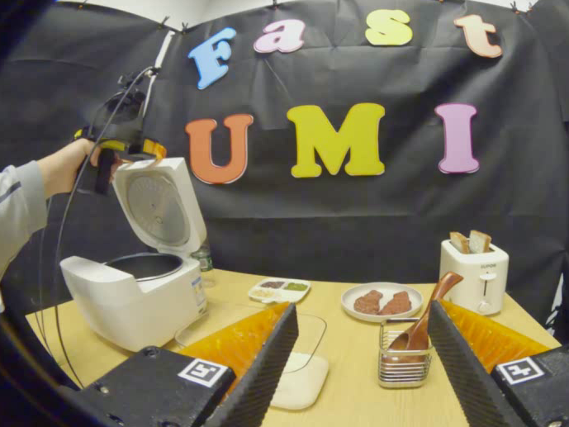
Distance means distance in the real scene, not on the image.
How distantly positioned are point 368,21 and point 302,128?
630 mm

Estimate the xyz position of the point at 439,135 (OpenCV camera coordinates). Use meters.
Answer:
(0.544, -0.325, 0.800)

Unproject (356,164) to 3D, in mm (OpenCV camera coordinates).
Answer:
(259, -203, 935)

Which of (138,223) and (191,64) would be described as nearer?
(138,223)

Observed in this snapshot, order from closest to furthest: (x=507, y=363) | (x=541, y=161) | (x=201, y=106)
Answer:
(x=507, y=363), (x=541, y=161), (x=201, y=106)

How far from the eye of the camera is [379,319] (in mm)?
522

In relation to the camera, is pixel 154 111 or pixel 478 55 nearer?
pixel 478 55

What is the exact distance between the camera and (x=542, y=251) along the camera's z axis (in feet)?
2.086

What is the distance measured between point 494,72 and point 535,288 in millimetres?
1019

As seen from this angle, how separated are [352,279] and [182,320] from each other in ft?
2.289

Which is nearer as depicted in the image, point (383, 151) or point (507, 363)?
point (507, 363)

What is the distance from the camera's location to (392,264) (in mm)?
929

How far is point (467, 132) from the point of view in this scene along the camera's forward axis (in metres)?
0.748

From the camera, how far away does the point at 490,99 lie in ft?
2.223

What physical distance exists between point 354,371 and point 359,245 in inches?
25.73

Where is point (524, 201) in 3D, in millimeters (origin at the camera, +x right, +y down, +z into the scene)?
(851, -42, 669)

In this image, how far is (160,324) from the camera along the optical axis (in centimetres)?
42.1

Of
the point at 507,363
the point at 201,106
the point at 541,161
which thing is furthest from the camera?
the point at 201,106

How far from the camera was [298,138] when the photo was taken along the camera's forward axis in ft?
3.233

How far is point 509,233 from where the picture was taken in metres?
0.711

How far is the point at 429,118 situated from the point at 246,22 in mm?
1018

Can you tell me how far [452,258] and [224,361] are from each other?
0.557m

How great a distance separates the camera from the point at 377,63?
836mm
